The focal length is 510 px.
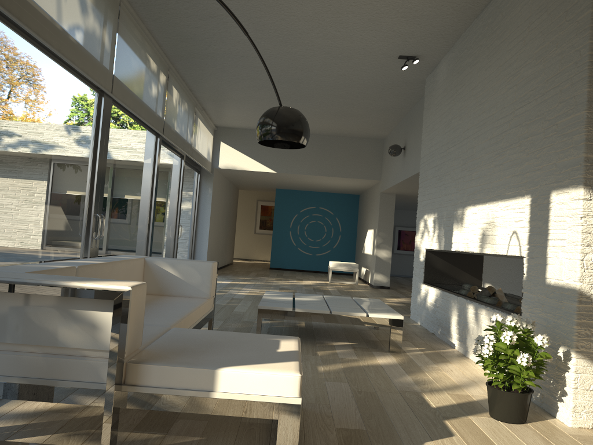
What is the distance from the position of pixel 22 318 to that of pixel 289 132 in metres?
1.42

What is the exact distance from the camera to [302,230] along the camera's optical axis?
13.9 metres

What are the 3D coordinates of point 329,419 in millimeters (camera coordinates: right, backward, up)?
(167, -2569, -1017)

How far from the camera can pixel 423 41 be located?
5395mm

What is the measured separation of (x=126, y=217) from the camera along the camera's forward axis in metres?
5.67

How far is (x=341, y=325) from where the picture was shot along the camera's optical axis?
18.0ft

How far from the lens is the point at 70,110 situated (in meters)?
4.12

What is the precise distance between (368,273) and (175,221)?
474 cm

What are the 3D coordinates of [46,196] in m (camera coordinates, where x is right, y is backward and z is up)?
(-1.86, -3.81, 0.15)

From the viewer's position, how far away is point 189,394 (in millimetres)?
1963

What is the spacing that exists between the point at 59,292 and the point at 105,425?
1.68ft

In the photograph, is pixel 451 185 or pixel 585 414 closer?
pixel 585 414

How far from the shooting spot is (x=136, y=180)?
5.92 m

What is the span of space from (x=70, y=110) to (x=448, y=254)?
4.24 meters

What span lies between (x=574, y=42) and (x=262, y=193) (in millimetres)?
15099

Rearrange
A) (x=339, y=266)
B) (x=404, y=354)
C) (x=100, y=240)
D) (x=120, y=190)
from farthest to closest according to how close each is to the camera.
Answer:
(x=339, y=266) > (x=120, y=190) > (x=100, y=240) > (x=404, y=354)

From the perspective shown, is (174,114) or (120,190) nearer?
(120,190)

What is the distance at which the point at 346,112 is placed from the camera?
8568 mm

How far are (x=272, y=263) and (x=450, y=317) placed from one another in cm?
927

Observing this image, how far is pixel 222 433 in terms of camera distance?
229cm

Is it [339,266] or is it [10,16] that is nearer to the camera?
[10,16]

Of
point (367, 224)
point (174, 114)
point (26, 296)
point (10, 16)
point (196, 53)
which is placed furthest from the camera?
point (367, 224)

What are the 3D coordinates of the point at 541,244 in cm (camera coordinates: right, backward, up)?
(151, -317, -17)
